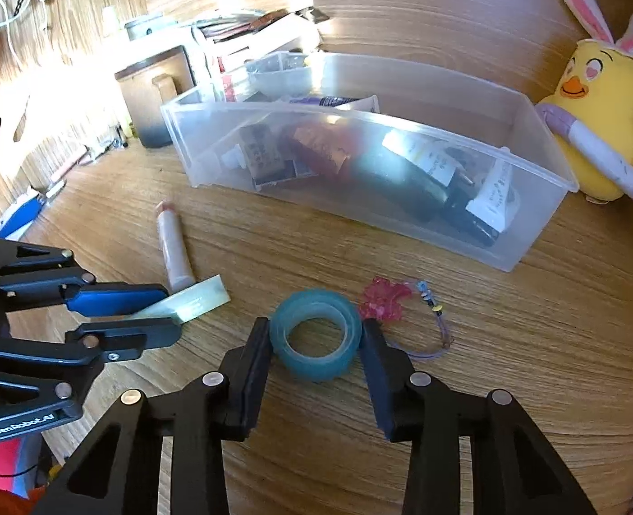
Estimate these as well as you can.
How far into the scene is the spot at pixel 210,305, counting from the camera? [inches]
Approx. 5.5 inches
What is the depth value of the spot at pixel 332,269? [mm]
Approx. 156 millimeters
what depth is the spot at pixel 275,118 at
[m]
Approx. 0.136 meters
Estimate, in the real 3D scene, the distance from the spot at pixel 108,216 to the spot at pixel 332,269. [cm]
Approx. 21.9 centimeters
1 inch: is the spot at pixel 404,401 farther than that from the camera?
Yep
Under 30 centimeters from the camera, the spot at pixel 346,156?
Yep
